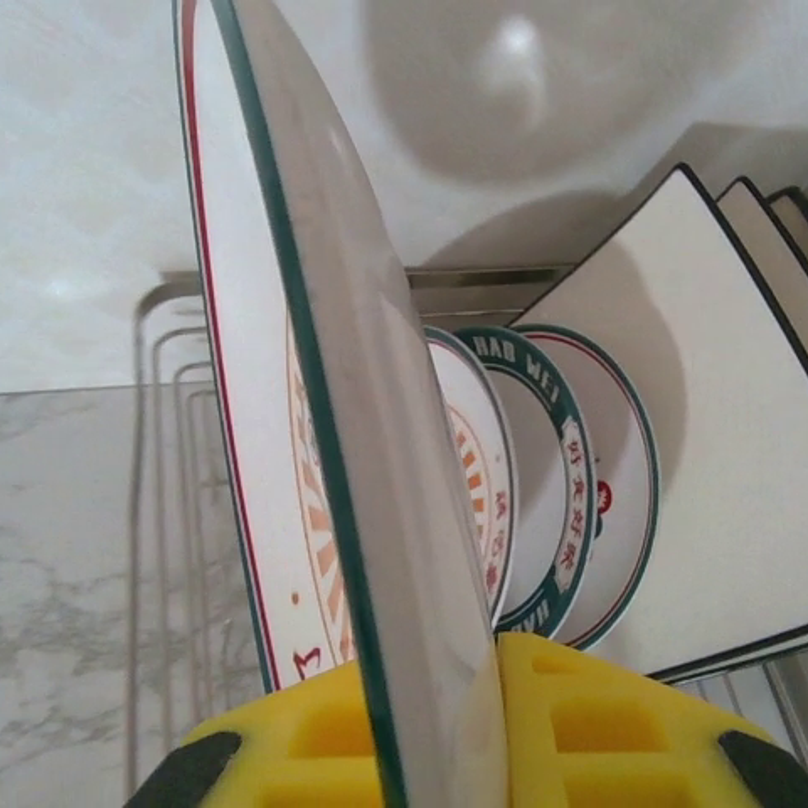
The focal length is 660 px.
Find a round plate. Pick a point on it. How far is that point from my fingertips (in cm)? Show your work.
Where the fingertips would meet: at (480, 665), depth ≈ 9.3 cm
Round plate: at (616, 419), depth ≈ 32.0 cm
Ahead = object depth - fingertip depth = 32.0 - 9.3 = 22.7 cm
Right of the fingertips ≈ 6.7 cm
Down from the fingertips ≈ -3.1 cm
Straight-line distance = √(ahead² + right² + down²) = √(22.7² + 6.7² + (-3.1)²) = 23.9 cm
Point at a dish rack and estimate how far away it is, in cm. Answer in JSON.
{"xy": [194, 657], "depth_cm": 36.6}
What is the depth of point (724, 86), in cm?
31.8
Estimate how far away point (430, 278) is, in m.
0.398
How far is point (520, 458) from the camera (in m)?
0.335
